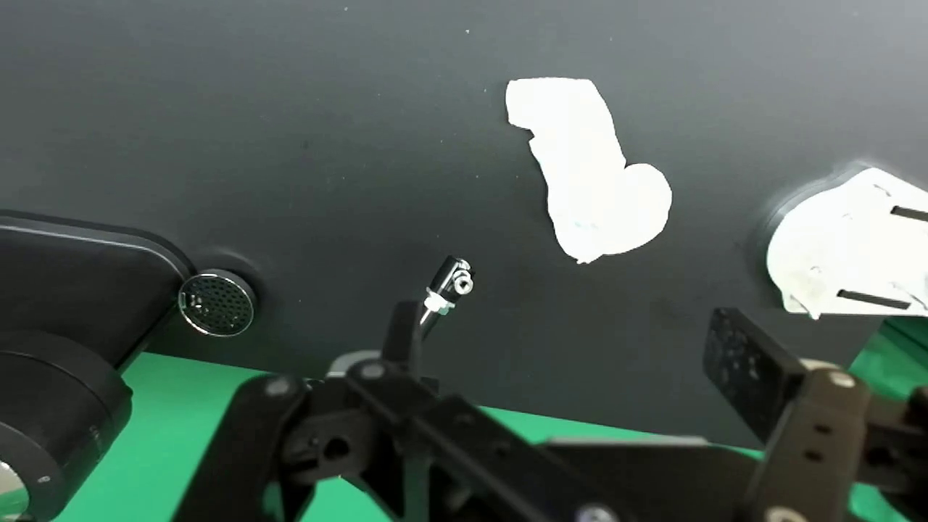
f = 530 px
Tell me how wide the grate is.
(1) 9.0 centimetres (2) 2.2 centimetres (3) 4.5 centimetres (4) 18.2 centimetres
1
Along the viewing direction, how far away is the grate?
(1) 64.6 centimetres (2) 30.1 centimetres (3) 138.9 centimetres
1
